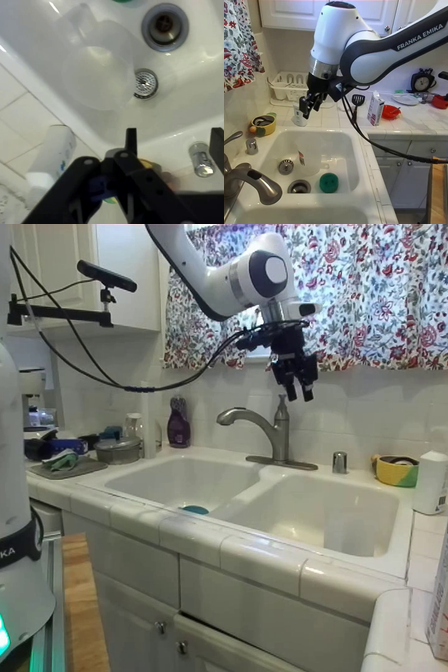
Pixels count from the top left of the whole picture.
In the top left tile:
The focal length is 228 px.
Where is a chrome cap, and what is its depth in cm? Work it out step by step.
Pixel: (203, 160)
Endpoints: (195, 141), (207, 177)
Apparent size = √((207 − 195)² + (177 − 141)²) = 38 px
Actual size ≈ 8.0 cm
Depth = focal length × actual size / apparent size = 228 × 8.0 / 38 = 48.0 cm
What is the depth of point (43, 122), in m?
0.489
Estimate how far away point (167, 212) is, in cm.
7.5
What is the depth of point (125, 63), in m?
0.391
